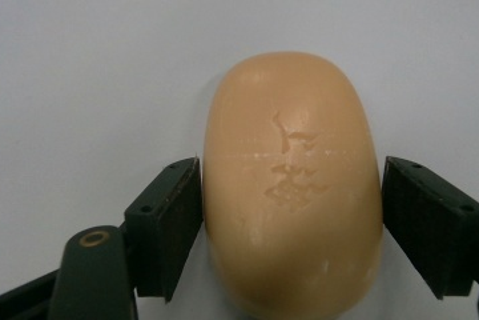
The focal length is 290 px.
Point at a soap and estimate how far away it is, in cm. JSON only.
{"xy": [292, 196], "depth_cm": 7.6}
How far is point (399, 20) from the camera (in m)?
0.134
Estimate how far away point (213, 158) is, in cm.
8.3
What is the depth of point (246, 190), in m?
0.077
